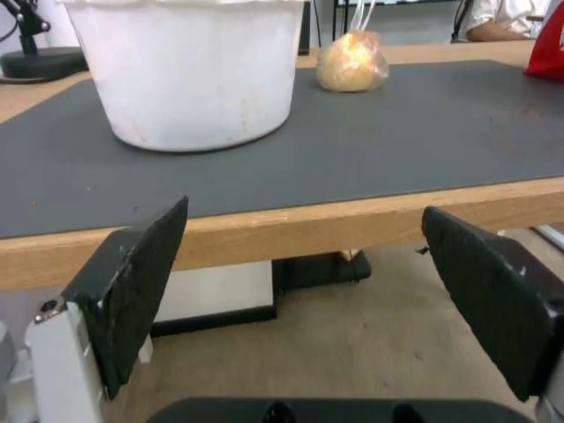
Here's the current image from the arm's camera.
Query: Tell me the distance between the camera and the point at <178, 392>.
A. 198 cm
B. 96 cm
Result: B.
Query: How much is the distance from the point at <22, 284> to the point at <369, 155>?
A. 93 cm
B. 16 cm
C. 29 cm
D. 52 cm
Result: C.
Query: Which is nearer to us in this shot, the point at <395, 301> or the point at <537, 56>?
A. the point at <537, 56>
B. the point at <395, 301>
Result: A.
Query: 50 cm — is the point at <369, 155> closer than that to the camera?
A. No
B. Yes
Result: B.
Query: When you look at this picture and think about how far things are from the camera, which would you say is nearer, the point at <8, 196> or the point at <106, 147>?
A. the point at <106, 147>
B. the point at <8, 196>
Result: B.
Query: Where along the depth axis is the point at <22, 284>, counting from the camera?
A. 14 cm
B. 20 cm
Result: B.
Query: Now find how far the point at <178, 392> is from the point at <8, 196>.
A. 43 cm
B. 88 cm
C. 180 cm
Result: B.
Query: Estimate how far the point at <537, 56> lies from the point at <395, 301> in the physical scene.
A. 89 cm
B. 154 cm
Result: A.
